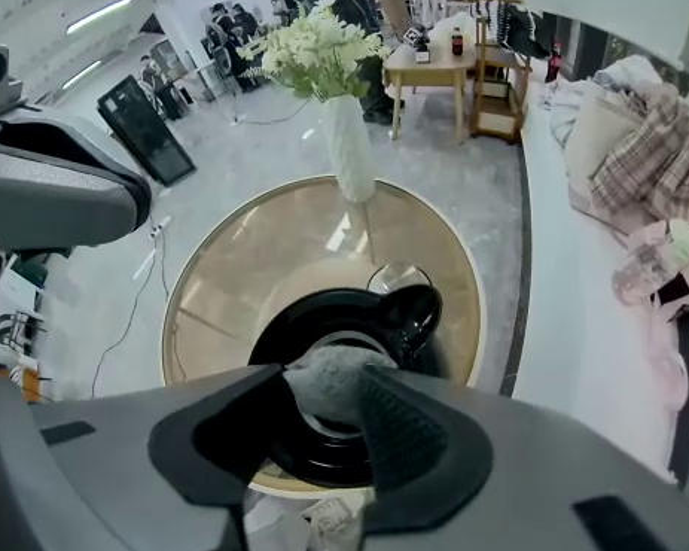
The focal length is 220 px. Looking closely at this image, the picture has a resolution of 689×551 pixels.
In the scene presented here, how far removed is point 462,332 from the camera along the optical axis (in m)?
0.299

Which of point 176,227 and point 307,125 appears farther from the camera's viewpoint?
point 307,125

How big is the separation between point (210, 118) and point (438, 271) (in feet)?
13.291

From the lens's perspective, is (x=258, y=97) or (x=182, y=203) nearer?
(x=182, y=203)

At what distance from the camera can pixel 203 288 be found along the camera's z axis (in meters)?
0.478

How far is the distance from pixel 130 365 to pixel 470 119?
249.2 centimetres

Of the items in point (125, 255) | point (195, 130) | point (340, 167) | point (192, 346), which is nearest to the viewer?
point (340, 167)

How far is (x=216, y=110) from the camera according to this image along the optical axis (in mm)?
2829

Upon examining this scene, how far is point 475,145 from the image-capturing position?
1.121 m

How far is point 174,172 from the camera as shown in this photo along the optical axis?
5.527ft

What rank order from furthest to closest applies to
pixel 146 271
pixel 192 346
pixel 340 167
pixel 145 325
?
pixel 146 271, pixel 145 325, pixel 192 346, pixel 340 167

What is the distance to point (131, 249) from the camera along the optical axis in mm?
1389

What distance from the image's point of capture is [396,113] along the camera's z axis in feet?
3.879

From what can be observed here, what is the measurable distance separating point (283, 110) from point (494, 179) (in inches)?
88.36

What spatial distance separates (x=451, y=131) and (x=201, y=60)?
17.393 feet

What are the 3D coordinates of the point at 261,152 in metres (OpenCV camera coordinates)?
(-0.693, -1.036, 1.648)

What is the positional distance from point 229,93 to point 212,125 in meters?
1.886

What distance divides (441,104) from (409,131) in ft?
1.644

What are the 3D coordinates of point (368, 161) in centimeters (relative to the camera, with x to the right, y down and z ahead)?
(4.4, -19.7, 36.1)

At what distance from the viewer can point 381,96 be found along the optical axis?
1.302m

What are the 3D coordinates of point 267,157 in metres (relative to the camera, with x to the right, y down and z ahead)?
(-0.611, -0.949, 1.586)

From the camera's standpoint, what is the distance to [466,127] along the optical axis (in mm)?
1216

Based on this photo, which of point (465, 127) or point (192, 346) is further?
point (465, 127)
